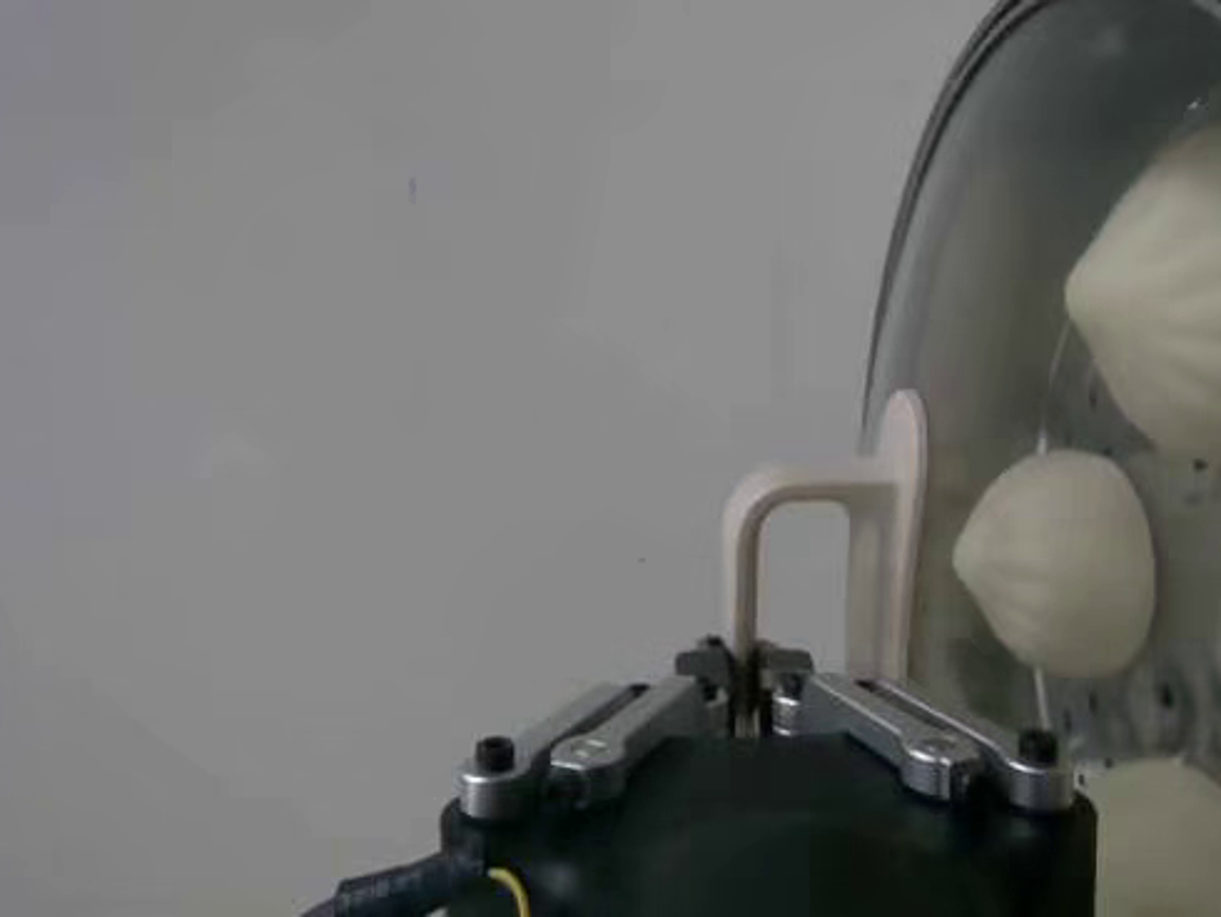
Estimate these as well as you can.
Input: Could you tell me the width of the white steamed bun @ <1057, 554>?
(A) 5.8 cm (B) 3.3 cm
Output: (A) 5.8 cm
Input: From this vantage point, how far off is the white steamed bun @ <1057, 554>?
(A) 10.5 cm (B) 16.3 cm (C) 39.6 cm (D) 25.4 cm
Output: (D) 25.4 cm
